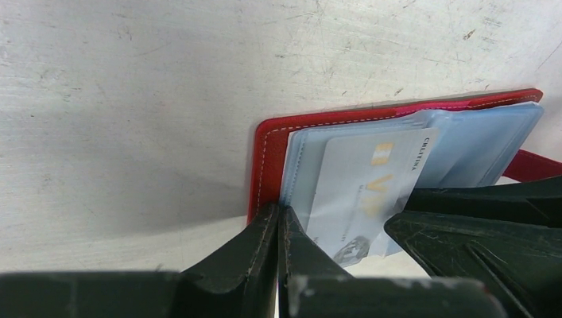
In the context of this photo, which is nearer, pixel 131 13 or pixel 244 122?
pixel 131 13

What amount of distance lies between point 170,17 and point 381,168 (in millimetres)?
102

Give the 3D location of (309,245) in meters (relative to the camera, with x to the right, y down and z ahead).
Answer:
(0.008, 0.024, 0.095)

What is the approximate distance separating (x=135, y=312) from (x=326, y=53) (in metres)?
0.099

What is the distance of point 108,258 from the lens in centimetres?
13.2

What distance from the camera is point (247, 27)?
0.096 m

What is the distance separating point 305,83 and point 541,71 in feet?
0.446

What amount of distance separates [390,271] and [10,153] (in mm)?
246

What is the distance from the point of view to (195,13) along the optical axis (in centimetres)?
8.9

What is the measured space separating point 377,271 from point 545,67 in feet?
0.538

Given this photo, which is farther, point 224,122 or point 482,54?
point 482,54

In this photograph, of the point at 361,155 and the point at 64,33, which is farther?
the point at 361,155

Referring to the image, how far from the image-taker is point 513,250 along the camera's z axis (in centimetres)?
13.8

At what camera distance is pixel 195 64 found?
97 millimetres

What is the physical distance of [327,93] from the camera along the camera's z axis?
12.3cm

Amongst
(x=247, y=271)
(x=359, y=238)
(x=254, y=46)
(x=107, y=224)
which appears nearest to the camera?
(x=247, y=271)

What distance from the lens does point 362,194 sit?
0.156m

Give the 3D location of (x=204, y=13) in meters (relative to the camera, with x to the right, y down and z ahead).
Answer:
(-0.019, -0.037, 0.090)

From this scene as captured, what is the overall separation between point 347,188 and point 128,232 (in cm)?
9.0

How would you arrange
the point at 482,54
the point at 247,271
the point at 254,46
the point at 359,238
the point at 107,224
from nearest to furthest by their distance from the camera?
the point at 247,271
the point at 254,46
the point at 107,224
the point at 482,54
the point at 359,238

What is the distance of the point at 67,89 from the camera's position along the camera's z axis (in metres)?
0.088

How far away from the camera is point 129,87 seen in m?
0.094

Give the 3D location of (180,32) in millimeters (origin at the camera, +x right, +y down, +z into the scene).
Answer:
(-26, -32, 90)
